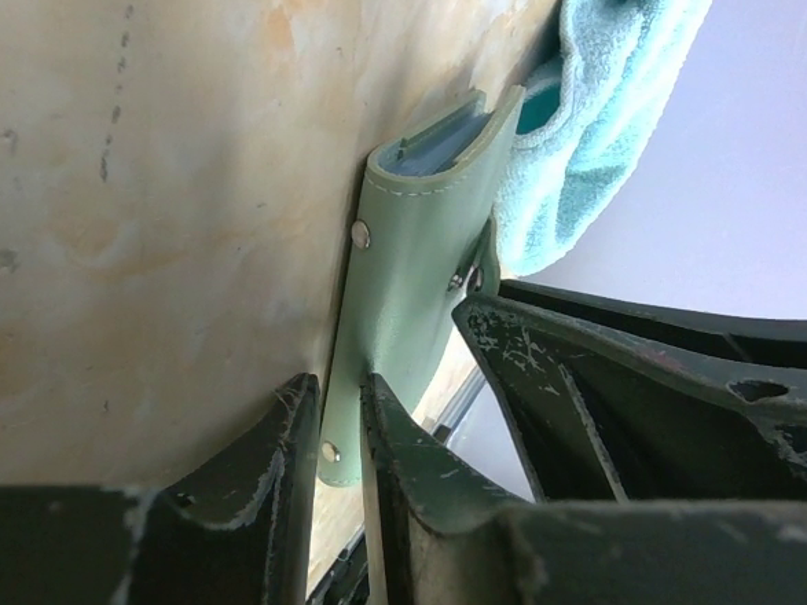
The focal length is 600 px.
axial distance tip to the light blue towel at (x=630, y=18):
0.169 m
required lateral move for the light blue towel at (x=630, y=18):
right
